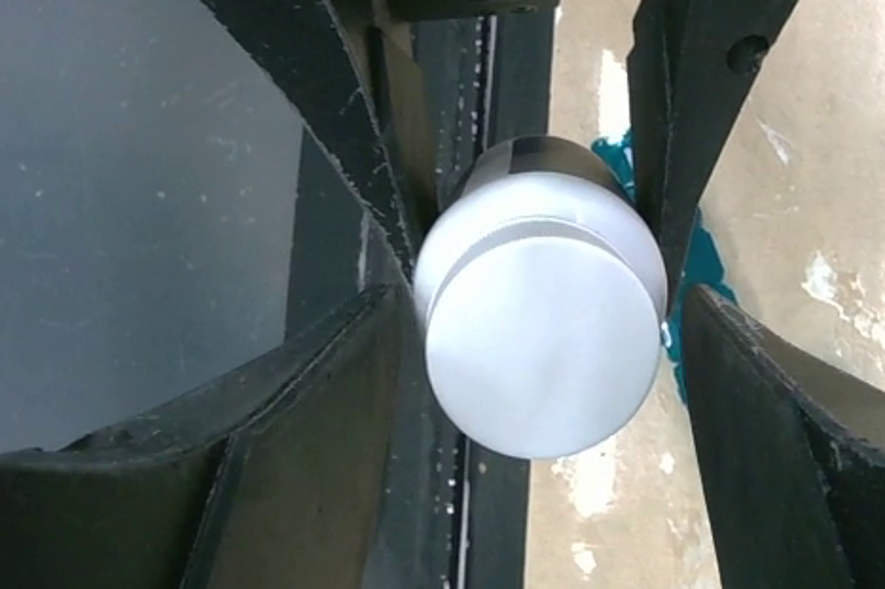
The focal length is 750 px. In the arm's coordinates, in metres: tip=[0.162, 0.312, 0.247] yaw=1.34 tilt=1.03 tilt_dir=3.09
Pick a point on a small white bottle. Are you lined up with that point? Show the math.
Small white bottle: at (541, 288)
Going straight down, the gripper lands at: (538, 300)
Error right in the image ≈ 0.010 m
Error up in the image ≈ 0.002 m
Image right, in the arm's axes = (cos(yaw), sin(yaw)) = (cos(1.34), sin(1.34)) = (0.229, 0.973)
Image up, in the arm's axes = (-sin(yaw), cos(yaw)) = (-0.973, 0.229)
Move = error right × image right + error up × image up = 0.010 × (0.229, 0.973) + 0.002 × (-0.973, 0.229) = (0.000, 0.010) m
New position = tip + move = (0.162, 0.312) + (0.000, 0.010) = (0.162, 0.322) m
Length of the move = √(0.000² + 0.010²) = 0.010 m
Lined up (within 0.02 m)? 0.010 < 0.02, so yes
